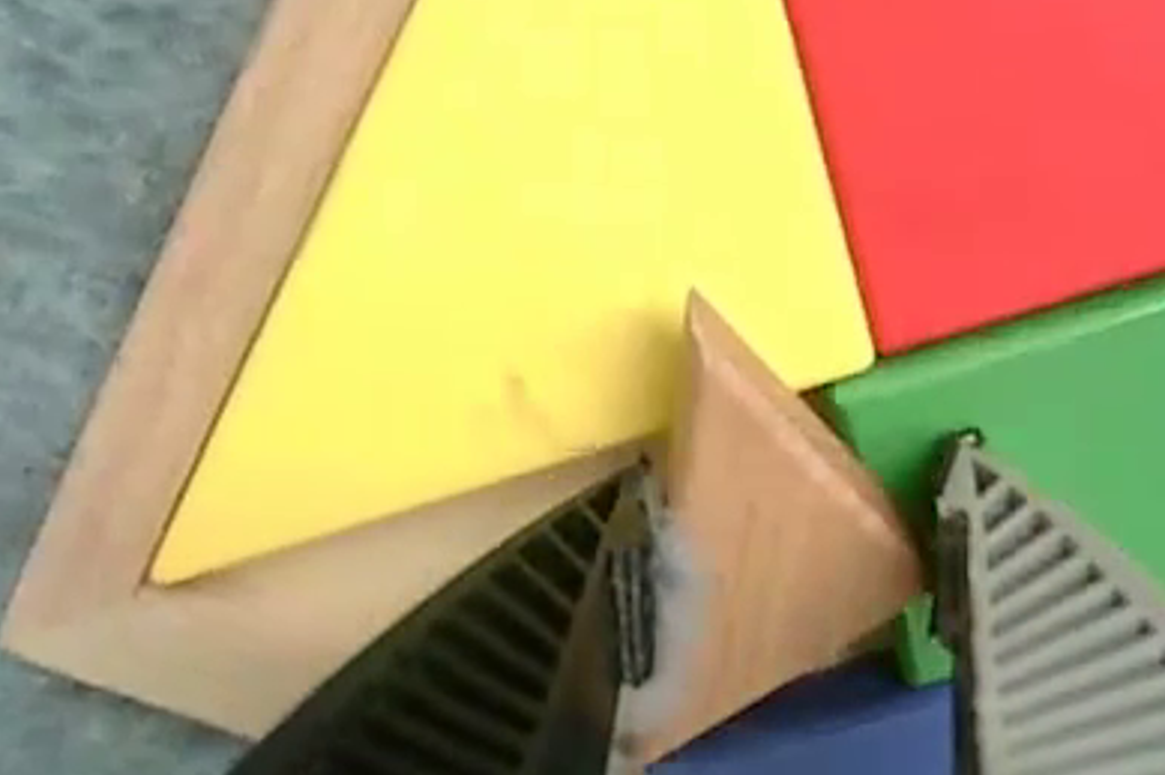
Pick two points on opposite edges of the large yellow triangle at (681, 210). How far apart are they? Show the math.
True size ≈ 4.4 cm
Edges: (384, 70), (860, 295)
Size in the image = √((860 − 384)² + (295 − 70)²) = 526 px
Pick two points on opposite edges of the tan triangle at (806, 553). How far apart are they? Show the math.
True size ≈ 2.2 cm
Edges: (673, 532), (918, 572)
Size in the image = √((918 − 673)² + (572 − 532)²) = 248 px
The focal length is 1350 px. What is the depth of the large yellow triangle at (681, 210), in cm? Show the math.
Depth = focal length × true size / size in the image = 1350 × 4.4 / 526 = 11.3 cm
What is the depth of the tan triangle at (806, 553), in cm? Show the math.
Depth = focal length × true size / size in the image = 1350 × 2.2 / 248 = 12.0 cm
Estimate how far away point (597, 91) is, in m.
0.109
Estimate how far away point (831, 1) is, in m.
0.108
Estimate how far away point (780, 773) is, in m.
0.136
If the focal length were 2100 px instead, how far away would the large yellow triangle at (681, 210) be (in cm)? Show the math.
Depth = focal length × true size / size in the image = 2100 × 4.4 / 526 = 17.6 cm
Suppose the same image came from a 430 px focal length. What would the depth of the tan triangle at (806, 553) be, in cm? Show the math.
Depth = focal length × true size / size in the image = 430 × 2.2 / 248 = 3.8 cm
